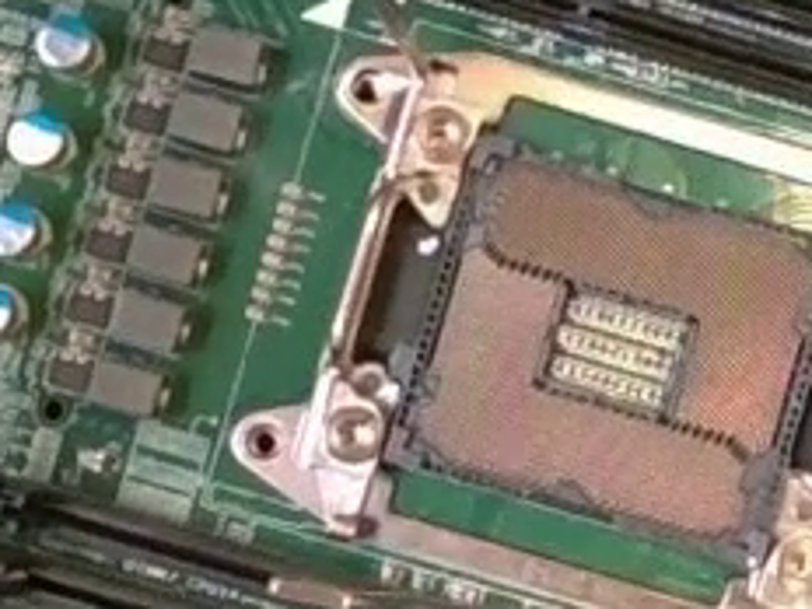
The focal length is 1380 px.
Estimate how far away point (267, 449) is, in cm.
21.4
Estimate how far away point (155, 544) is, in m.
0.20
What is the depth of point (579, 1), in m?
0.21
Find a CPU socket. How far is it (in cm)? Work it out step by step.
Position in the image: (561, 337)
Opposite edges: (547, 593), (686, 109)
Apparent size = √((686 − 547)² + (593 − 109)²) = 504 px
True size ≈ 7.7 cm
Depth = focal length × true size ÷ apparent size = 1380 × 7.7 ÷ 504 = 21.1 cm
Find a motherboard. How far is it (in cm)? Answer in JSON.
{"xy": [757, 442], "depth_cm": 20.8}
